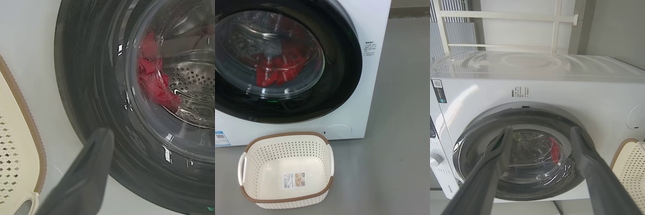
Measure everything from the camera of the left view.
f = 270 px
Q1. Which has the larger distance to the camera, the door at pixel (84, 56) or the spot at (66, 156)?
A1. spot at (66, 156)

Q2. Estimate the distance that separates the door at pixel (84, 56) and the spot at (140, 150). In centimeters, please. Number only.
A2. 17.6

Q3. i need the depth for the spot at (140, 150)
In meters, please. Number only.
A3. 0.457

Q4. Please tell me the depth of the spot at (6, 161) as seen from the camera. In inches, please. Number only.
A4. 20.5

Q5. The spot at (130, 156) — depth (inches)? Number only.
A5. 18.2

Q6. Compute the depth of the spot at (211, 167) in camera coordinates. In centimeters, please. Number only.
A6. 43.2

